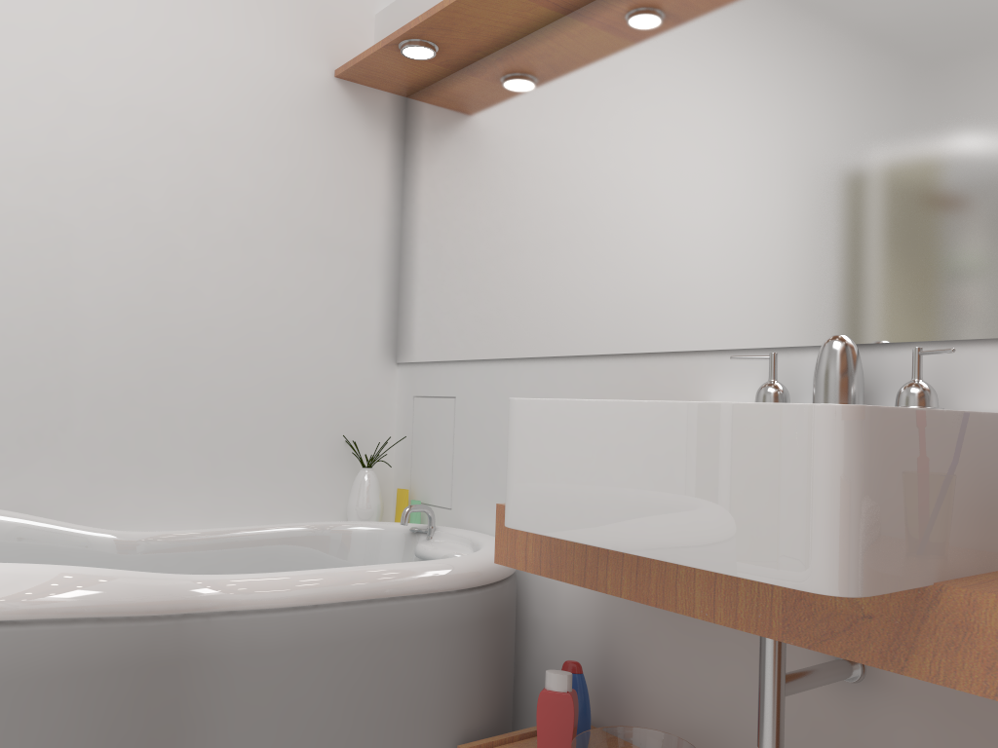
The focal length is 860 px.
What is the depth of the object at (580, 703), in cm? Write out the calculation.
Edge pixels: (571, 660), (584, 731)
True size ~ 16.1 cm
Size in the image = sqrt((584 - 571)**2 + (731 - 660)**2) = 72 px
Depth = focal length * true size / size in the image = 860 * 16.1 / 72 = 192.3 cm
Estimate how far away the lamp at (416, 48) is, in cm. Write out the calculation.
Edge pixels: (399, 48), (438, 48)
True size ~ 11.2 cm
Size in the image = 438 - 399 = 39 px
Depth = focal length * true size / size in the image = 860 * 11.2 / 39 = 247.0 cm
